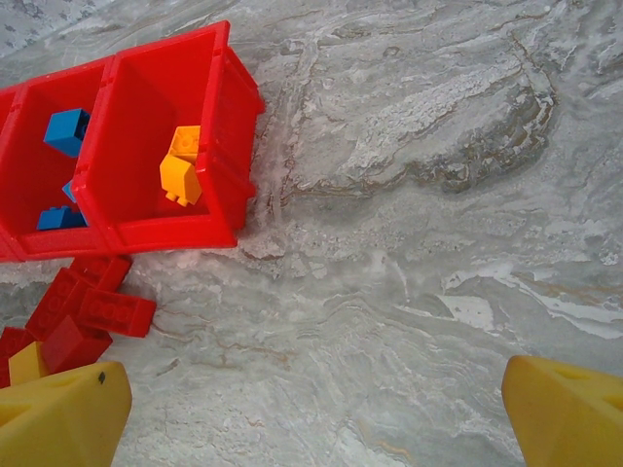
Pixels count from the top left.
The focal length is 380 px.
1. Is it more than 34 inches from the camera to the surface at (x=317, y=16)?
no
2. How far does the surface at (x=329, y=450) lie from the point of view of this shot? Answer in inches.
The surface at (x=329, y=450) sits about 9.8 inches away.
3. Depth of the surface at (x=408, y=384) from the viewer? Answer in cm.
I'd say 24.6 centimeters.
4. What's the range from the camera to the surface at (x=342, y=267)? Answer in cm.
The surface at (x=342, y=267) sits about 28.8 centimeters away.
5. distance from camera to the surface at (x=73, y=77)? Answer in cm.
Around 36.5 centimeters.
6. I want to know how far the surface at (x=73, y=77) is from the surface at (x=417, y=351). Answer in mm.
About 397 millimeters.
